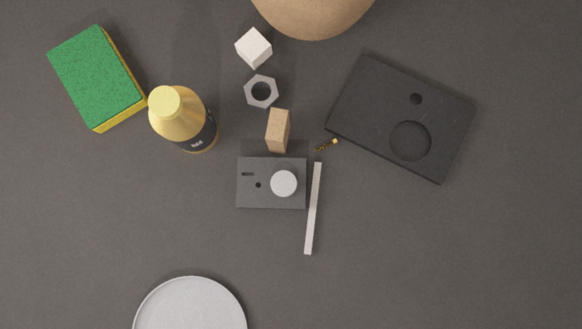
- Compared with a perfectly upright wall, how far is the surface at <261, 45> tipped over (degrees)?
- 90 degrees.
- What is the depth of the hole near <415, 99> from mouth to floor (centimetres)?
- 1.1 cm.
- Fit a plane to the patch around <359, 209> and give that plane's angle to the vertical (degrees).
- 90 degrees.
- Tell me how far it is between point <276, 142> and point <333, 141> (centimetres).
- 9.4 cm.
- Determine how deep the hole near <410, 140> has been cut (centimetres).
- 0.9 cm.
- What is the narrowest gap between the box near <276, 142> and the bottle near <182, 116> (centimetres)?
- 6.6 cm.
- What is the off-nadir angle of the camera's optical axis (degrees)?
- 7 degrees.
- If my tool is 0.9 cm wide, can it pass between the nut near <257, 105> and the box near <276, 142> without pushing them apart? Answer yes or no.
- Yes.
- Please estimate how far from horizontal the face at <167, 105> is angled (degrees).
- 0 degrees.
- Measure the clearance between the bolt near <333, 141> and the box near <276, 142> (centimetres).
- 3.4 cm.
